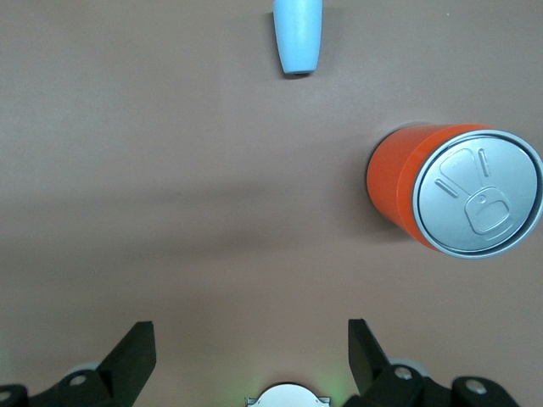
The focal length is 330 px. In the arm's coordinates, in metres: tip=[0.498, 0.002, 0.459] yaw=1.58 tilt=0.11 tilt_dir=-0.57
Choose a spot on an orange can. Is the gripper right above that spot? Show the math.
Orange can: at (459, 186)
Spot straight below the gripper: (279, 186)
Gap right in the image ≈ 0.231 m
Gap up in the image ≈ 0.030 m
Image right, in the arm's axes = (cos(yaw), sin(yaw)) = (cos(1.58), sin(1.58)) = (-0.009, 1.000)
Image up, in the arm's axes = (-sin(yaw), cos(yaw)) = (-1.000, -0.009)
Move = gap right × image right + gap up × image up = 0.231 × (-0.009, 1.000) + 0.030 × (-1.000, -0.009) = (-0.032, 0.231) m
Target = tip + move = (0.498, 0.002) + (-0.032, 0.231) = (0.466, 0.233) m
Distance to move = √((-0.032)² + 0.231²) = 0.233 m
Lined up (within 0.02 m)? 0.233 ≥ 0.02, so no
